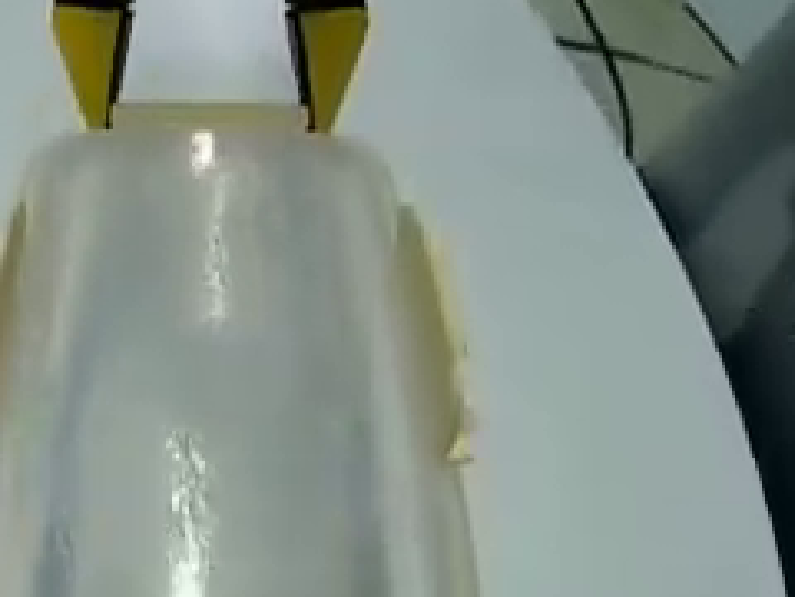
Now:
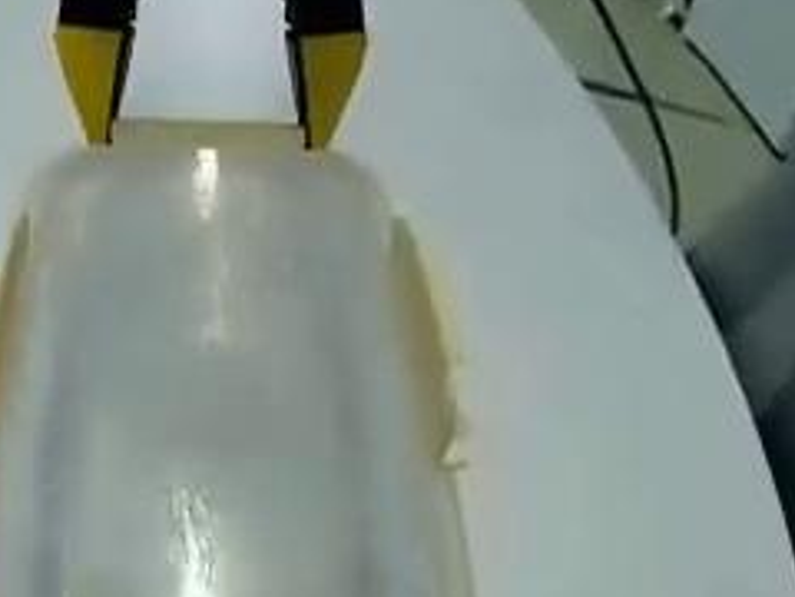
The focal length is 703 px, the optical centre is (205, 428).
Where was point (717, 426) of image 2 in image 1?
[666, 321]
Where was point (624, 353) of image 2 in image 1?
[572, 253]
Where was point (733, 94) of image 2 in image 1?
[730, 56]
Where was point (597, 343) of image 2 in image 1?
[546, 244]
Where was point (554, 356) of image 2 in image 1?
[503, 254]
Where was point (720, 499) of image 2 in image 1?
[669, 385]
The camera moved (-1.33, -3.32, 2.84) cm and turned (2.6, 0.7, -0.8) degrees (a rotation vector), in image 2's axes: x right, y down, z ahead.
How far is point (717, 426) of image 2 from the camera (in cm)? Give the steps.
Match in image 1: (666, 321)
Lens distortion: too large to triangulate
Estimated depth ≈ 24.5 cm
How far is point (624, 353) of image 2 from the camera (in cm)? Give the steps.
Match in image 1: (572, 253)
Lens distortion: too large to triangulate
Estimated depth ≈ 26.3 cm
